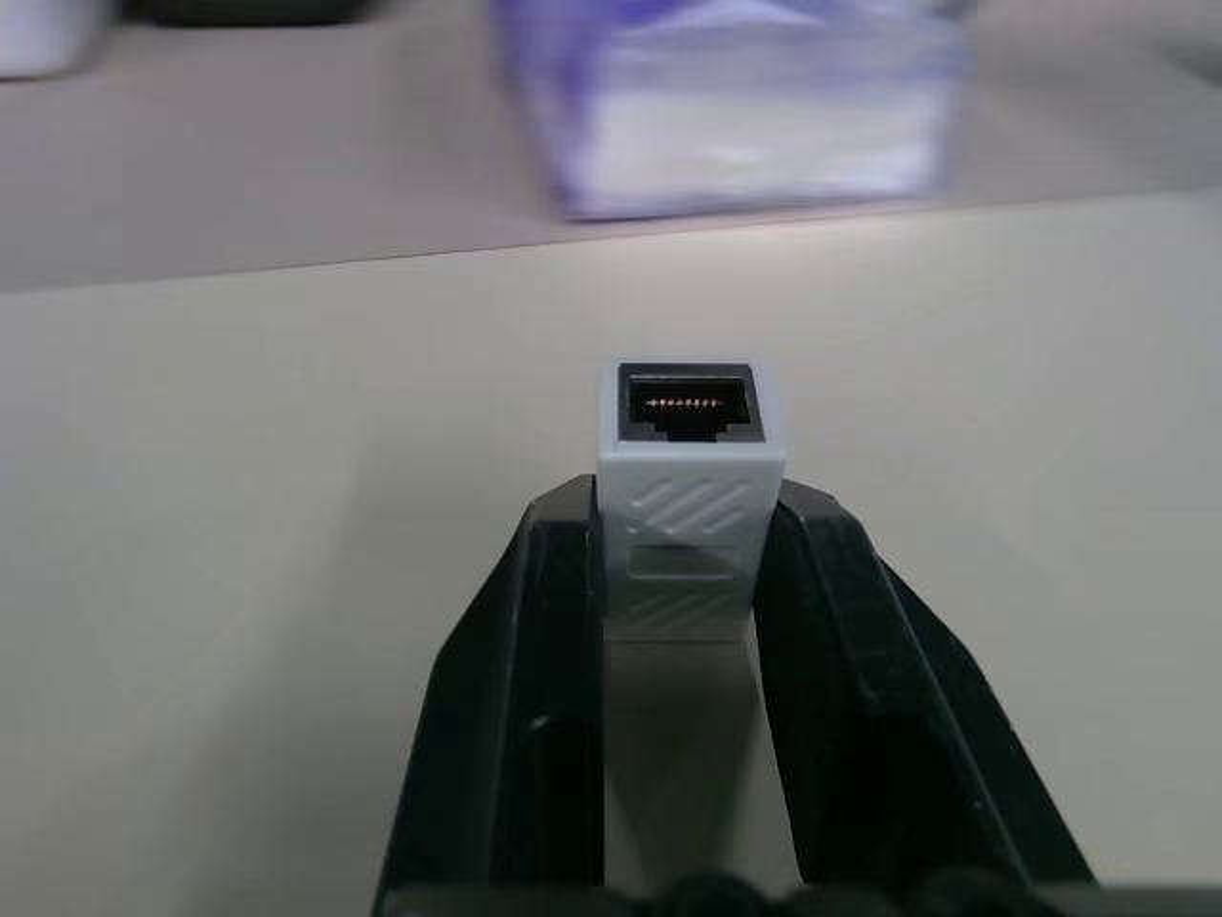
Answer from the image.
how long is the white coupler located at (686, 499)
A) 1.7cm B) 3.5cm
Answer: B
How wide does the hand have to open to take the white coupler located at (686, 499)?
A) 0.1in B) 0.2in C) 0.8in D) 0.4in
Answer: C
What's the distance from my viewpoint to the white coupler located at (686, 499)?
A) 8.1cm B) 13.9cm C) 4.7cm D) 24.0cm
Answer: A
